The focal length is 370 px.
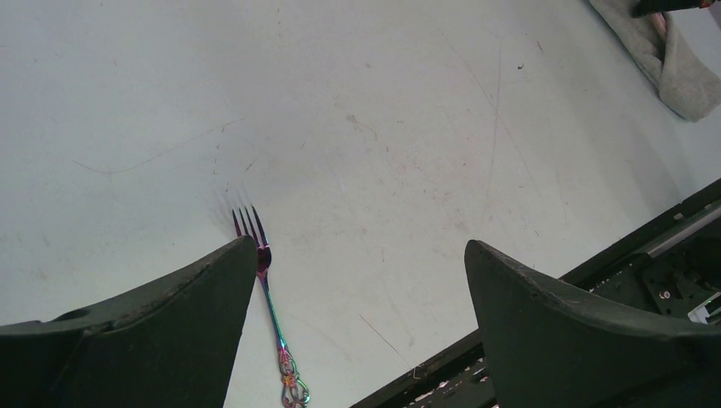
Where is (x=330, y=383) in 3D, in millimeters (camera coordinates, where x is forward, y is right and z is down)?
(353, -31, 173)

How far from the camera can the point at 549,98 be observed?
470 mm

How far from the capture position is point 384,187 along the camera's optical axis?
0.40 meters

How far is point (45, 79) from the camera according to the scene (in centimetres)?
35.5

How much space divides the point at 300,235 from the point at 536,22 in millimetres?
423

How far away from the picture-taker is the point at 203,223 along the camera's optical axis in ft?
1.18

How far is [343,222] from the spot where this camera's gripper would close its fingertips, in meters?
0.24

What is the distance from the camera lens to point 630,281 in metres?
0.44

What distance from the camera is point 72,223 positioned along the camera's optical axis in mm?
336

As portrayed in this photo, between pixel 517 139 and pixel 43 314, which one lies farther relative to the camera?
pixel 517 139

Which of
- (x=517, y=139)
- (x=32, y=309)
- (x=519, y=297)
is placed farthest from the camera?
(x=517, y=139)

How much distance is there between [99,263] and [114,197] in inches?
2.45

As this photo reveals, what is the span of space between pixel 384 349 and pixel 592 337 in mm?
327

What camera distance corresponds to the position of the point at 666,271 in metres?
0.44

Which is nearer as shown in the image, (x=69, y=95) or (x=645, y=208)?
(x=69, y=95)

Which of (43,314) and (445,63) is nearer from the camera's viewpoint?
(43,314)

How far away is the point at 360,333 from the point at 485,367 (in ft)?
0.46

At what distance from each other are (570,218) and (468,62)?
229 millimetres

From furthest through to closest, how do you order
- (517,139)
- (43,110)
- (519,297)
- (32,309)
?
(517,139) → (43,110) → (32,309) → (519,297)

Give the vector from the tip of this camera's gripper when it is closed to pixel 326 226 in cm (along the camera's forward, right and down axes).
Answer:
(23.2, -3.6, 0.4)

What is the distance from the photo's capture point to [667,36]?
49.6cm

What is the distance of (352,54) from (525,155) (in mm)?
241

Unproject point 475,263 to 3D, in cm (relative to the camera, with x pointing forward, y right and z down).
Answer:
(13.5, 4.2, 2.2)

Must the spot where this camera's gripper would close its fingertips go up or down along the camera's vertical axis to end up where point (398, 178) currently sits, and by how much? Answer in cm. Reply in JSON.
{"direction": "up", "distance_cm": 4.8}

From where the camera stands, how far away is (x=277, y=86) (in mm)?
400

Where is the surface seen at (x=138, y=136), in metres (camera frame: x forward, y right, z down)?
(0.362, -0.224, -0.069)

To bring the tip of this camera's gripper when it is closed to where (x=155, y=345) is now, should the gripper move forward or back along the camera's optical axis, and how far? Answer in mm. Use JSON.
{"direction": "back", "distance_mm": 70}
